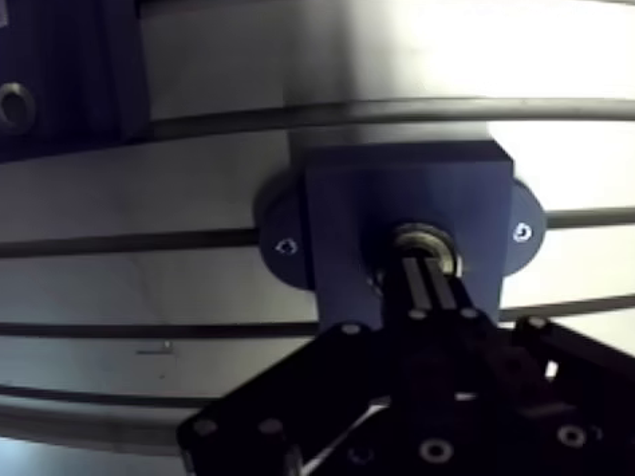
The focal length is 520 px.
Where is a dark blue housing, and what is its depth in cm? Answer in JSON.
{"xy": [346, 200], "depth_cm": 17.9}
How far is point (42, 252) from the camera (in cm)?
22.4
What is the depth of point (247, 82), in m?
0.185
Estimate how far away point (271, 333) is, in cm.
24.2
